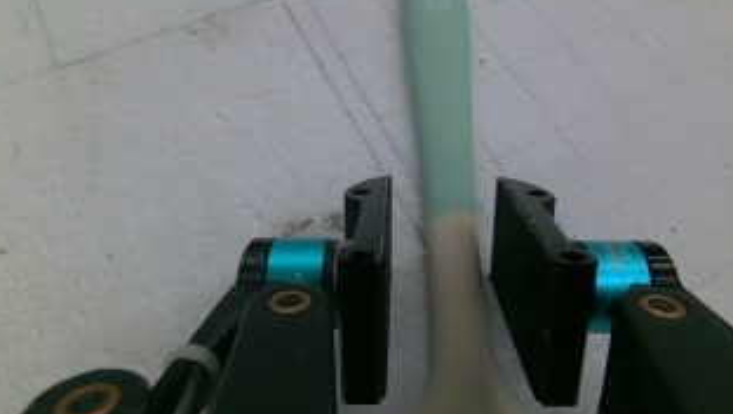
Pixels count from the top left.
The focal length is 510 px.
the spatula at pixel (442, 137) vs pixel (668, 323) nearer camera ... pixel (668, 323)
pixel (431, 88) observed depth (millimeters) ... 123
more distant: pixel (550, 386) or pixel (619, 107) ... pixel (619, 107)
pixel (207, 236) camera depth (millimeters) ... 116
3D dist the spatula at pixel (442, 137) to pixel (160, 130) (millimeters) ... 71
sensor-to-pixel (160, 130) distance (millimeters) ... 130
estimated depth of pixel (675, 147) (millimeters) ... 124
distance pixel (668, 323) to pixel (550, 386) (millimeters) ... 20
